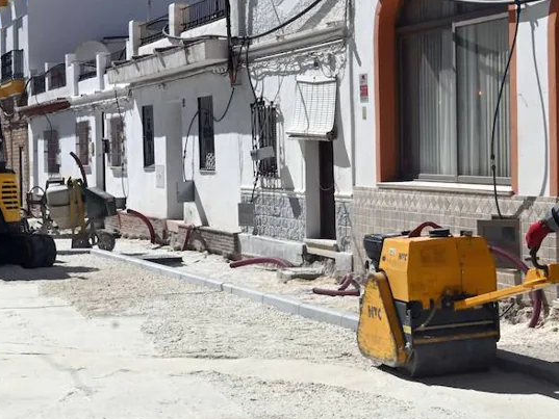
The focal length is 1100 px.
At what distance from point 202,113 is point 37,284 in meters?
6.17

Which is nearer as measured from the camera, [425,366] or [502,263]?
[425,366]

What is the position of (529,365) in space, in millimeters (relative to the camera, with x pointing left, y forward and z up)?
(-1877, 8763, -1177)

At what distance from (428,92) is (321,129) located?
2.45 metres

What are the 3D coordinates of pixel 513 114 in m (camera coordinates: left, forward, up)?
(-2.35, 11.48, 0.97)

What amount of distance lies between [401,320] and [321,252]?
7345 millimetres

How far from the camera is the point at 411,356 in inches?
332

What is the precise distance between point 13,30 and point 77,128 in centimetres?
777

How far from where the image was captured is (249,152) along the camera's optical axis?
18.6 m

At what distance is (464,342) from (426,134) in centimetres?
509

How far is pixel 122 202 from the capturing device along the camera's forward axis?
25.3 meters

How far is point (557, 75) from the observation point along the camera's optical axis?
1074 centimetres

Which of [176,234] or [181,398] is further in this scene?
[176,234]

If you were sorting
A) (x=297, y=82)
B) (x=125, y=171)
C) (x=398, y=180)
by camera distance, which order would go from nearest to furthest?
(x=398, y=180) < (x=297, y=82) < (x=125, y=171)

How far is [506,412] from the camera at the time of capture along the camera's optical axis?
7617 millimetres

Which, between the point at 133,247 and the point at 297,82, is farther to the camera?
the point at 133,247

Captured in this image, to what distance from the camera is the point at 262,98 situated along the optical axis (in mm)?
17899

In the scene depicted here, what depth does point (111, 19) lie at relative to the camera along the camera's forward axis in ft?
108

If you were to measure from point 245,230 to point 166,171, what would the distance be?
419 centimetres

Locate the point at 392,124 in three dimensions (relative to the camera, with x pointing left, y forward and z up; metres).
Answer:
(-1.38, 13.82, 1.06)

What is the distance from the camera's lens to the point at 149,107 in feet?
77.6

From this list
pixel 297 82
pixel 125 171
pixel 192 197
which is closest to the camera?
pixel 297 82

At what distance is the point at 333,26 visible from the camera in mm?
15088
